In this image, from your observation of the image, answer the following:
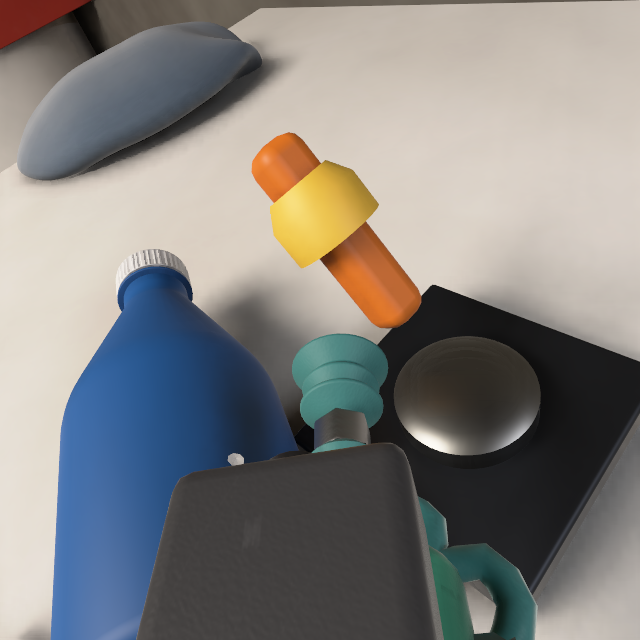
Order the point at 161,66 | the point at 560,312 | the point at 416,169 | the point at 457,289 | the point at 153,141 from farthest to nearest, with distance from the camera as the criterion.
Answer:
1. the point at 153,141
2. the point at 161,66
3. the point at 416,169
4. the point at 457,289
5. the point at 560,312

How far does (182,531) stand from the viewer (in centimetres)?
6.2

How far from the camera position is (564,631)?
0.162 metres

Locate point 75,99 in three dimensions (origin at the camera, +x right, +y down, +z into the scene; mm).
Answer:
(-230, -207, 487)

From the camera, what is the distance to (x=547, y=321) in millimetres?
241

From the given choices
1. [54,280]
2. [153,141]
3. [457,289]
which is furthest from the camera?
[153,141]

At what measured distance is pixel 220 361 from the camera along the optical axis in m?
0.184

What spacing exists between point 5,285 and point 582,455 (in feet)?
1.360

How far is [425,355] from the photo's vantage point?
0.661ft

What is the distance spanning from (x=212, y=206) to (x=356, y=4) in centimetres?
46.9

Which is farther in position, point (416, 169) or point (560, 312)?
point (416, 169)

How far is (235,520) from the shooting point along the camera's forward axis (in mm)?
62

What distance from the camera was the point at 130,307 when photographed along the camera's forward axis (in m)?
0.233

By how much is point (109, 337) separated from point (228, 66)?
0.394 metres

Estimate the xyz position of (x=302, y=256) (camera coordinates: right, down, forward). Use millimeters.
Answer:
(-6, -20, 166)

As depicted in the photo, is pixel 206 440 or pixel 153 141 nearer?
pixel 206 440

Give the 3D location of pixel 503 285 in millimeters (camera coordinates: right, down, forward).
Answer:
(93, -18, 263)

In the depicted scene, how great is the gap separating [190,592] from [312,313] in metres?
0.235

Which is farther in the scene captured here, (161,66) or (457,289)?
(161,66)

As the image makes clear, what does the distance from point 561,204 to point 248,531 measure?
0.941 feet

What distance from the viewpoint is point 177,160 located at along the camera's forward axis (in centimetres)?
47.2

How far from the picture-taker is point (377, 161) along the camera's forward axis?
1.233 feet

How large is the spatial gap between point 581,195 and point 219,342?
0.732 feet
